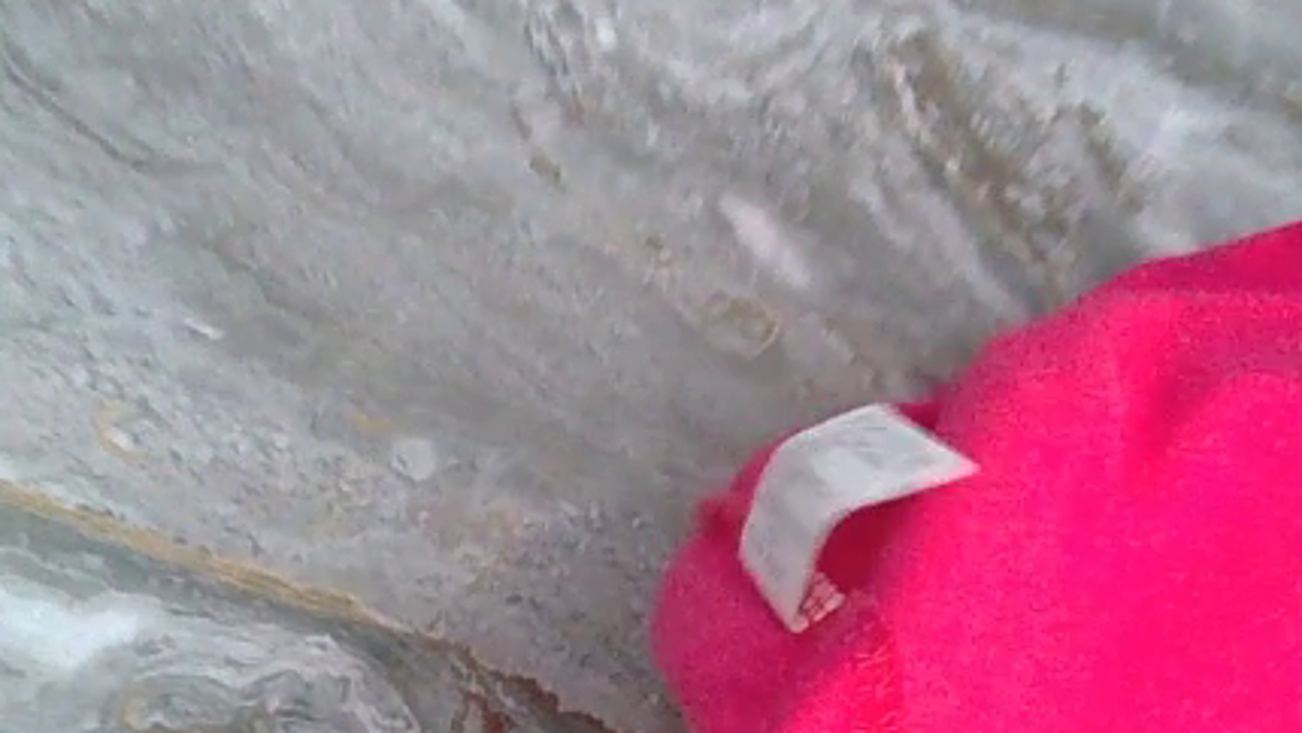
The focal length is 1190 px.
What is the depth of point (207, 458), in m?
0.252
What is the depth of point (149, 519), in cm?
24.5
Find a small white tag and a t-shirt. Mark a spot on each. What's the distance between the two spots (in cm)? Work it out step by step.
Small white tag: at (834, 495), depth ≈ 19.9 cm
T-shirt: at (1200, 586), depth ≈ 22.0 cm
Gap across the image ≈ 7.3 cm
Depth gap = 22.0 − 19.9 = 2.1 cm
Distance = √(gap across the image² + depth gap²) = √(7.3² + 2.1²) = 7.6 cm
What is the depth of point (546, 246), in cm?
29.7
